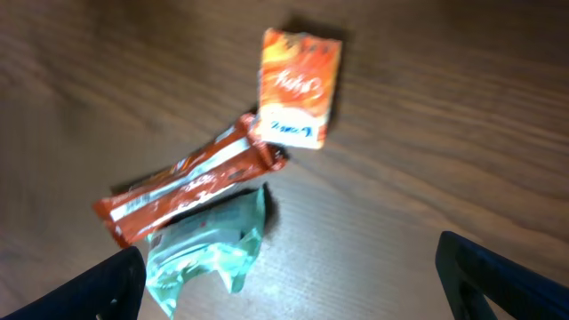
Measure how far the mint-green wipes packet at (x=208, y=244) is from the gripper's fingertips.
That's about 12.9 cm.

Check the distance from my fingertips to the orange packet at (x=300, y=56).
Something like 13.8 cm.

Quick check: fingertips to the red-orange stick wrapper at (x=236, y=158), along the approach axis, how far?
12.9 cm along the approach axis.

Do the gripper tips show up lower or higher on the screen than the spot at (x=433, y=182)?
In the photo, the gripper tips appear lower than the spot at (x=433, y=182).

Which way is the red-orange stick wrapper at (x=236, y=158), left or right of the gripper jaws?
Left, judging by the image.

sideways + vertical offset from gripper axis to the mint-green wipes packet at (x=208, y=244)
To line the gripper up with the mint-green wipes packet at (x=208, y=244) in its own frame, it should move 5.4 cm to the left and 7.2 cm down.

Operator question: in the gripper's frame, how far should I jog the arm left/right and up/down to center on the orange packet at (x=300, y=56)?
In the gripper's frame, pointing the fingers straight at the orange packet at (x=300, y=56) calls for a shift of 1.2 cm to the right and 5.4 cm up.

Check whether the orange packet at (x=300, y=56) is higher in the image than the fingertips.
Yes.

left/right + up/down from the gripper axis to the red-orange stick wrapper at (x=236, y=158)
Move 3.6 cm to the left and 2.0 cm down.

